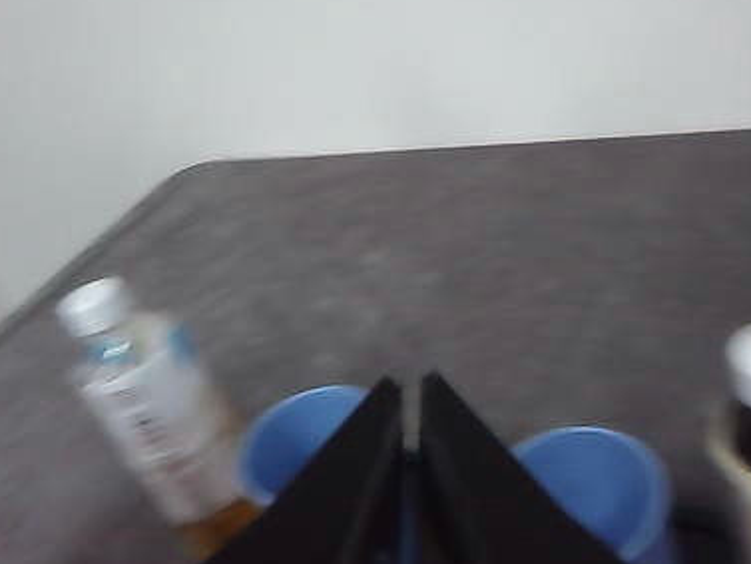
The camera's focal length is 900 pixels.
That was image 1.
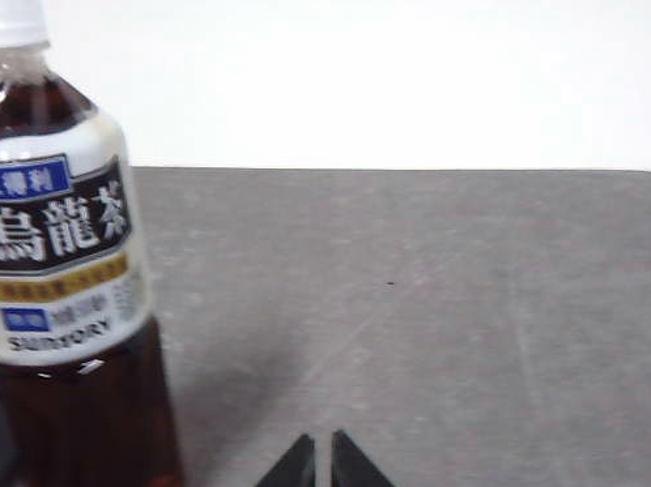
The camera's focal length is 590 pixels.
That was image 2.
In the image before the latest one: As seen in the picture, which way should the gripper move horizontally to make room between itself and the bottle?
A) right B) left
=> A
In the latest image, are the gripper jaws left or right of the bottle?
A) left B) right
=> B
